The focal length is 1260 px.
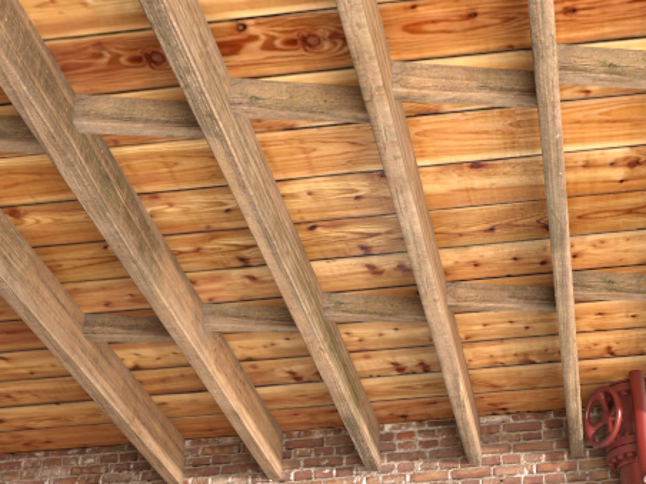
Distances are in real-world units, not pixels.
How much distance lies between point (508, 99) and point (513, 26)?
28 centimetres

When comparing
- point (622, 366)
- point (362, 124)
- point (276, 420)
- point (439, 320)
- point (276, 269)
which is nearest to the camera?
point (362, 124)

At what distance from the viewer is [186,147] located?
5.05m

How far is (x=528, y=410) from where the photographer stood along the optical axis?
715 centimetres

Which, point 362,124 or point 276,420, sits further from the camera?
point 276,420

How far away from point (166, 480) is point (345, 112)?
343 centimetres

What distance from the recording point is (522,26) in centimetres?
439

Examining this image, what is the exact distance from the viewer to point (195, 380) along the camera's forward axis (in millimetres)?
6856

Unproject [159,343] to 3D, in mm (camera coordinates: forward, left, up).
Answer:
(6487, 820, -518)

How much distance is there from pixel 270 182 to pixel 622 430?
8.96 ft

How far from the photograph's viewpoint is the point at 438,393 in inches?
274

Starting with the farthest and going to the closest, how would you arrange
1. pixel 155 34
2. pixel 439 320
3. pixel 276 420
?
pixel 276 420 → pixel 439 320 → pixel 155 34

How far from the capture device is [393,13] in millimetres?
4359

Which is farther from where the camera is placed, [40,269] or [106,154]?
[40,269]

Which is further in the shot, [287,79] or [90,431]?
[90,431]

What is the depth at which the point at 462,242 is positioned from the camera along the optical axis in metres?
5.60

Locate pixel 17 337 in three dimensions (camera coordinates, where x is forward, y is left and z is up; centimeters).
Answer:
(645, 151, -48)

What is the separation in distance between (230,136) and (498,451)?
3.26m

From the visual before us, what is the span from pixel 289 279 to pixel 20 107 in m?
1.42

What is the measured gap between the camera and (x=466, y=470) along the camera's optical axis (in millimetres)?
7104

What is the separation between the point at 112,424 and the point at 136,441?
541mm

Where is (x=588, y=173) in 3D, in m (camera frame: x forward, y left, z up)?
(5.13, -1.09, 0.28)

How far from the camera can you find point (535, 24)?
399 centimetres
